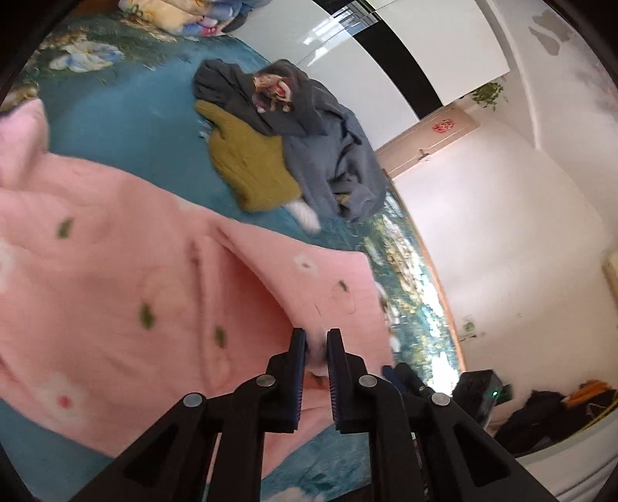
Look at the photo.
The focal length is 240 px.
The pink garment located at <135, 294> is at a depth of 132 mm.
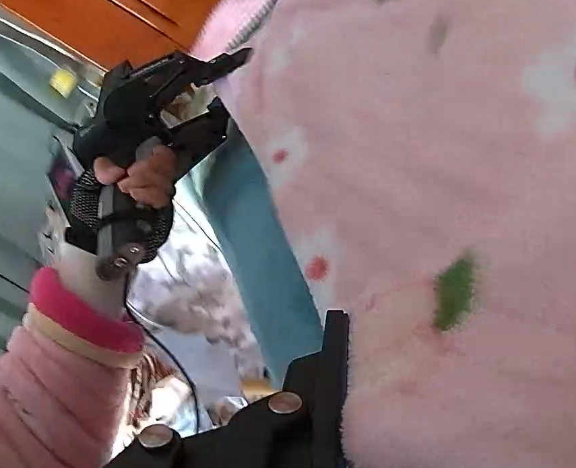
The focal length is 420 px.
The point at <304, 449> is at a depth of 76 mm.
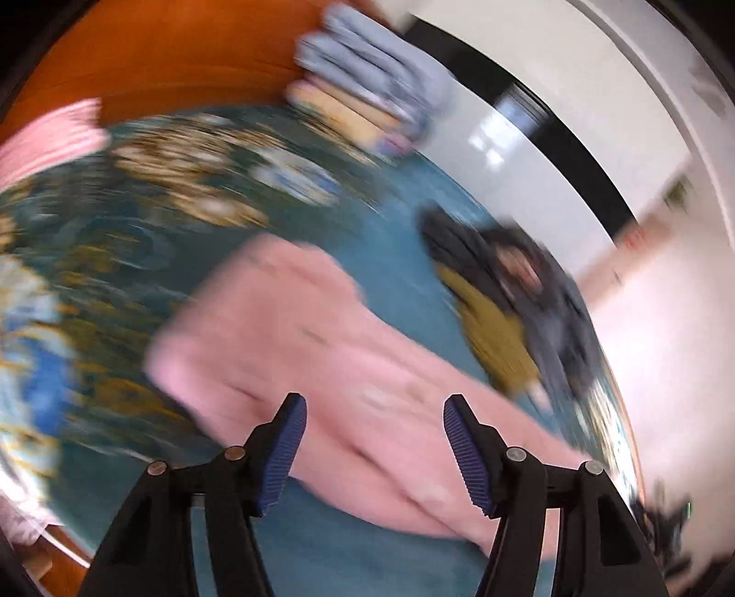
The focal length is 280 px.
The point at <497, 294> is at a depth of 462 mm.
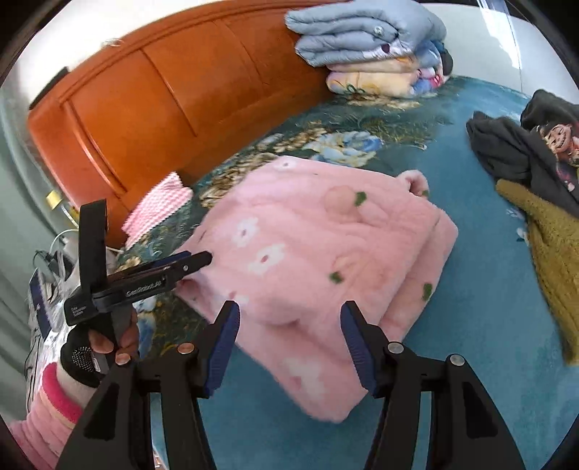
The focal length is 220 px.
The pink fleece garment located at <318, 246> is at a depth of 180 mm.
